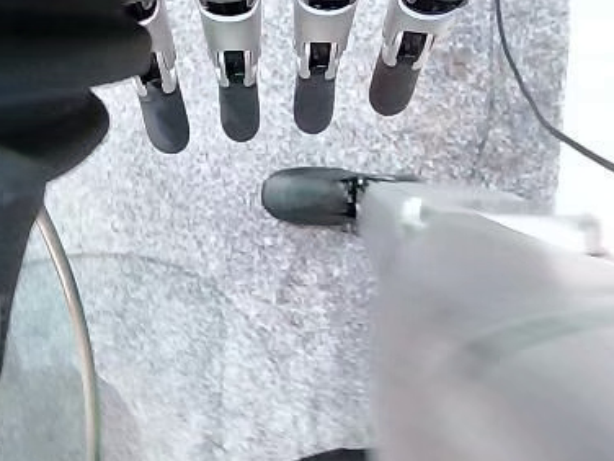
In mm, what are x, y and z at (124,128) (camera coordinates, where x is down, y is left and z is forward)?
(-124, 222, 618)

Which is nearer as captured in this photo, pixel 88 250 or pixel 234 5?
pixel 234 5

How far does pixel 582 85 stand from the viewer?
2.139ft

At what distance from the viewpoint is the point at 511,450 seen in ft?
0.441

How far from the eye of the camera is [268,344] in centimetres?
65.2

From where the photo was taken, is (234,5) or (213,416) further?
(213,416)

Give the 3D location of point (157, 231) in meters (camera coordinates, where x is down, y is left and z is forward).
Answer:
(0.001, 0.186, 0.630)

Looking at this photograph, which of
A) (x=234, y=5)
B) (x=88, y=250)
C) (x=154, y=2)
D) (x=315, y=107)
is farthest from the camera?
(x=88, y=250)

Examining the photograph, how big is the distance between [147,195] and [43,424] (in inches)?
12.92

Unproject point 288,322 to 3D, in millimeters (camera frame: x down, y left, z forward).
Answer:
(118, 25, 652)

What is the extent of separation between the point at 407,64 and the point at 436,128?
0.495m

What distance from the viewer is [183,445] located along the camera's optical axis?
65.6 centimetres

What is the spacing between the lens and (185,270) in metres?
0.636

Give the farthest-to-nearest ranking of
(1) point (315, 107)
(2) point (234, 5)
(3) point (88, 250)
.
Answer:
(3) point (88, 250) → (1) point (315, 107) → (2) point (234, 5)

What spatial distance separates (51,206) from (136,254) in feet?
0.389

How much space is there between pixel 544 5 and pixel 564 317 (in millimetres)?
611

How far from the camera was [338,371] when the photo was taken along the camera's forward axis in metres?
0.663

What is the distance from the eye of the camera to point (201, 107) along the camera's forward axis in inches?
24.59

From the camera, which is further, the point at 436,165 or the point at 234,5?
the point at 436,165

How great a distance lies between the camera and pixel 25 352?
0.633m

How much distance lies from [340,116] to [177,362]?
0.368 metres

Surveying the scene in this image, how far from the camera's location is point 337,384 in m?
0.664

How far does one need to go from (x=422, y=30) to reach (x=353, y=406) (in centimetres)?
59.6
